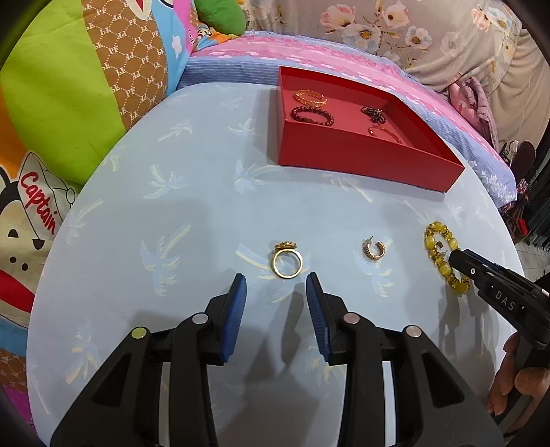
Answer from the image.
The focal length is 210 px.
How far into the scene is pixel column 195, row 121, counting from the camera?
Options: 49.4 centimeters | 102.7 centimeters | 11.4 centimeters | 23.7 centimeters
23.7 centimeters
how far between pixel column 297, row 212 and pixel column 281, row 56
Options: 98.9 centimeters | 69.0 centimeters | 48.1 centimeters | 141.7 centimeters
48.1 centimeters
What's the depth to pixel column 177, row 279?
Options: 12.4 centimeters | 17.4 centimeters
12.4 centimeters
Does pixel column 281, row 56 appear deeper in the image than pixel column 297, row 212?
Options: No | Yes
Yes
What's the camera depth reading for pixel column 417, row 113?
Options: 84.6 centimeters | 38.6 centimeters
38.6 centimeters
How far is pixel column 304, row 266 from me, looking through this camera?
Options: 6.5 centimeters | 3.0 centimeters | 14.2 centimeters
14.2 centimeters
